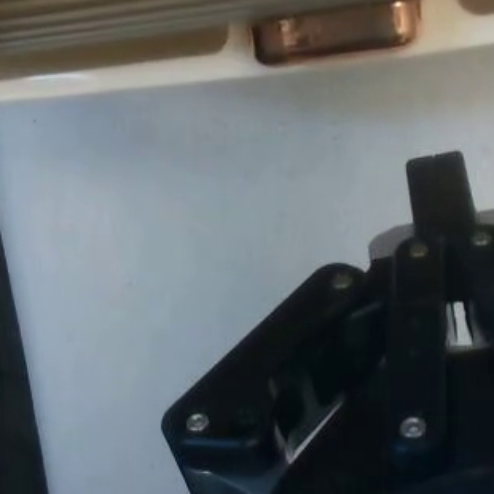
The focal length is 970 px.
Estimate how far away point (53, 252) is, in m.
0.46
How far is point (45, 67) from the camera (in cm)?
26.9
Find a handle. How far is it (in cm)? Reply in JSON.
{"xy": [333, 31], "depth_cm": 23.9}
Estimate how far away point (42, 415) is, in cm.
49.9
